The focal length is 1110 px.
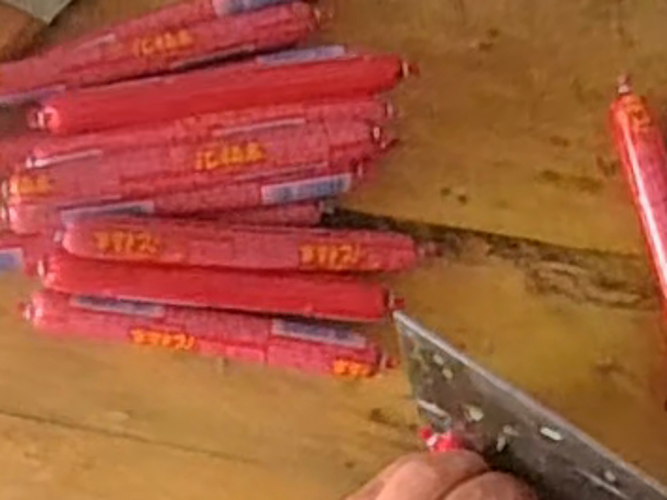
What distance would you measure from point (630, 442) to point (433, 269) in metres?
0.10

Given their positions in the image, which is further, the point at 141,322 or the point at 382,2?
the point at 382,2

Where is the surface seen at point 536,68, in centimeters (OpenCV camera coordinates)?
(8.3, -7.5, 46.4)

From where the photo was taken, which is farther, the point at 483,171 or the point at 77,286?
the point at 483,171

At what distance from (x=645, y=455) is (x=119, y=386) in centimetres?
20.2

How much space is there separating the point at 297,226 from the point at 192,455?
9.6 centimetres

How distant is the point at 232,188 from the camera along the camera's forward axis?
1.368 feet

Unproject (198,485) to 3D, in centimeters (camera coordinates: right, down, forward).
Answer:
(-5.1, 8.9, 41.9)

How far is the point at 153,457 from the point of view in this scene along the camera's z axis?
0.42m

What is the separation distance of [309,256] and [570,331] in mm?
109

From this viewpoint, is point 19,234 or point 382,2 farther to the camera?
point 382,2

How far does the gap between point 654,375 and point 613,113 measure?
104mm

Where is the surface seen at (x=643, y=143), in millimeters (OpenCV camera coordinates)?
(121, -42, 447)

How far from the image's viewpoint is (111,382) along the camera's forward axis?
0.42 m

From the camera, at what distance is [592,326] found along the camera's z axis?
17.69 inches

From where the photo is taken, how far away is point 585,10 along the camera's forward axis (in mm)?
469

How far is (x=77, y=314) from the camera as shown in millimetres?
415

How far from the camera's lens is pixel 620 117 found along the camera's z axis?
0.45m

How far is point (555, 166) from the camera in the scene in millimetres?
460

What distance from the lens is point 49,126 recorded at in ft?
1.38

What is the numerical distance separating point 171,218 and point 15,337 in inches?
3.07
